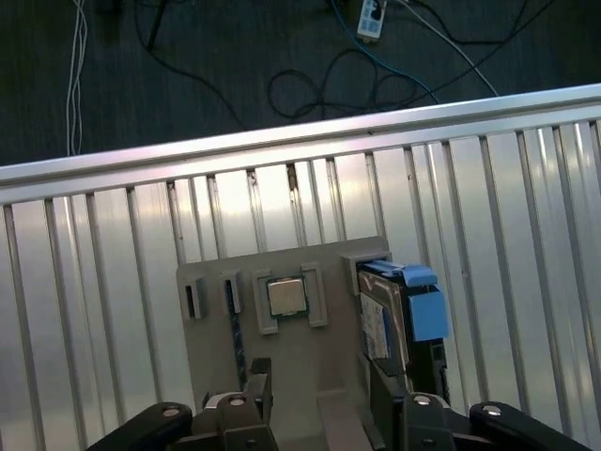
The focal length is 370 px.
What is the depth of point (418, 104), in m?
1.230
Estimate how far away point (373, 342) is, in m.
0.303
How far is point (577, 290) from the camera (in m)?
0.380
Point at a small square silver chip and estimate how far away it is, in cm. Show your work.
Location: (286, 291)
Edges: (269, 299), (304, 294)
Size in the image = √((304 - 269)² + (299 - 294)²) = 35 px
Physical size ≈ 3.2 cm
Distance = focal length × physical size / size in the image = 370 × 3.2 / 35 = 33.8 cm
